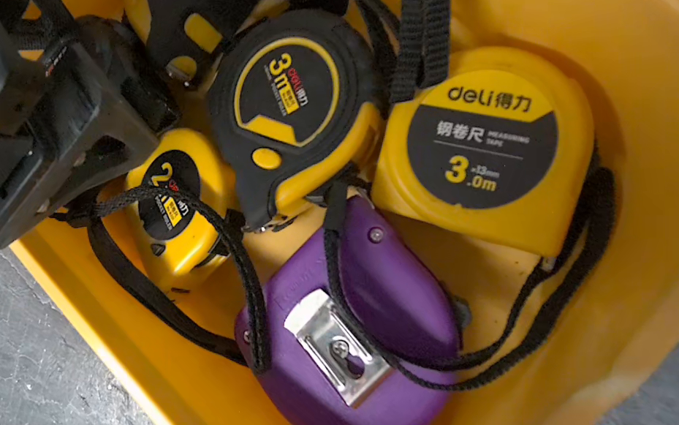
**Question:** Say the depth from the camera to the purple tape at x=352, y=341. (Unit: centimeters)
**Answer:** 16.8cm

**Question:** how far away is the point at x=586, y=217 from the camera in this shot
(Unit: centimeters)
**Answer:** 18.1cm

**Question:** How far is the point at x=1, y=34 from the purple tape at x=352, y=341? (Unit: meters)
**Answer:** 0.134m

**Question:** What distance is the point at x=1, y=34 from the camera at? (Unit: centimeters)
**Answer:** 10.6cm

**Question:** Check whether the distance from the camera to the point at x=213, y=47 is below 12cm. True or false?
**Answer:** False

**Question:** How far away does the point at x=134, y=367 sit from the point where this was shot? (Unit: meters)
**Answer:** 0.155m

